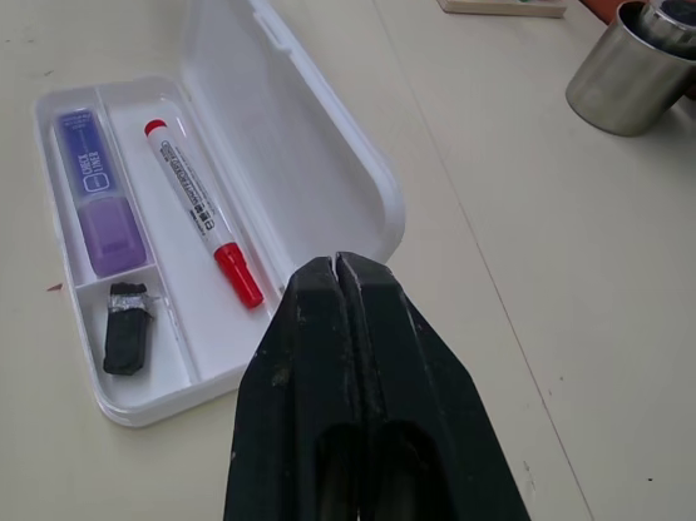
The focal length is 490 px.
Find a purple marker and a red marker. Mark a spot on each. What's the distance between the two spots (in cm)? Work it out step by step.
Purple marker: at (112, 236), depth ≈ 24.8 cm
Red marker: at (207, 217), depth ≈ 26.6 cm
Difference across the image ≈ 4.6 cm
Depth difference = 26.6 − 24.8 = 1.8 cm
Straight-line distance = √(difference across the image² + depth difference²) = √(4.6² + 1.8²) = 4.9 cm
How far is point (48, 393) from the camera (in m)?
0.212
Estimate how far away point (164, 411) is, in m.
0.210
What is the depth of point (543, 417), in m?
0.247
